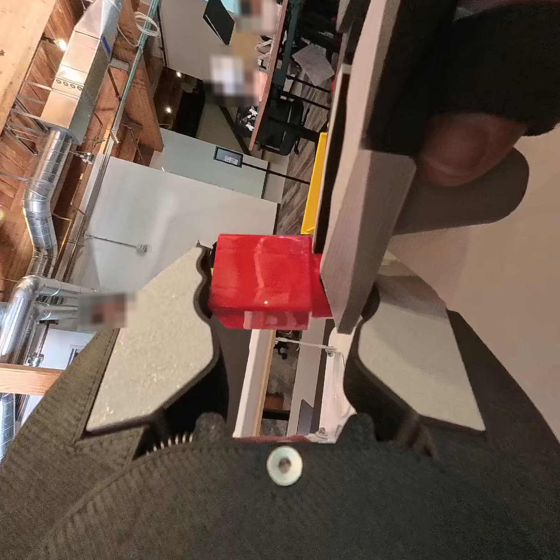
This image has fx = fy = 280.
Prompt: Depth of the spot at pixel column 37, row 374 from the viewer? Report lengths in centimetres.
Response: About 237.6 centimetres.

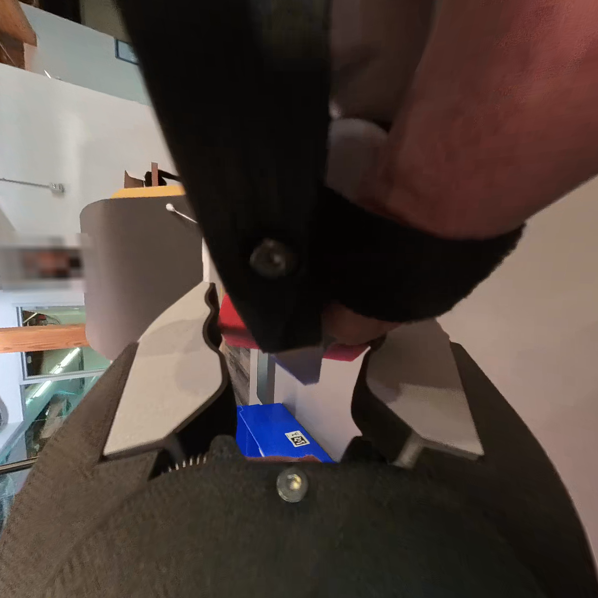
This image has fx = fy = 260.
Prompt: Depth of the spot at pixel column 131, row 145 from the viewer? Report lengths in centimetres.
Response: About 382.6 centimetres.

